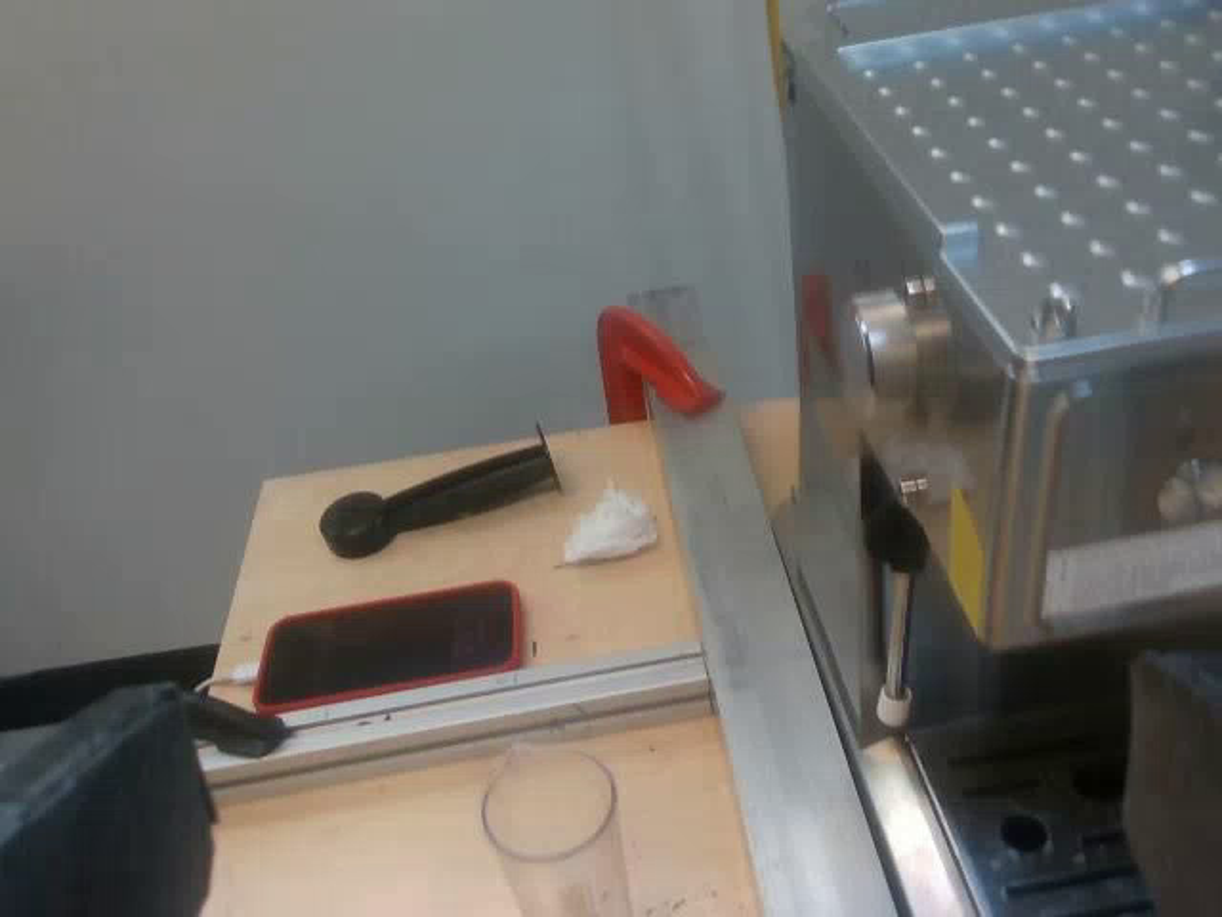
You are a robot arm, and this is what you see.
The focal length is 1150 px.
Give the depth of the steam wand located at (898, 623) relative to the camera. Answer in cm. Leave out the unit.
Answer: 46.0
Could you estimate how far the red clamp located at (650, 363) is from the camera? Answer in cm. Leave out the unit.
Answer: 77.1
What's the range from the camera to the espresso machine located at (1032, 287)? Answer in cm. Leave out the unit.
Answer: 28.6
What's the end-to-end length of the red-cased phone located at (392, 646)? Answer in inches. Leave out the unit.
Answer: 6.0
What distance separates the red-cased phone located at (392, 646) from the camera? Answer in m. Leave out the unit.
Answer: 0.660
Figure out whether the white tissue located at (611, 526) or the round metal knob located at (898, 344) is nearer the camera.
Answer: round metal knob
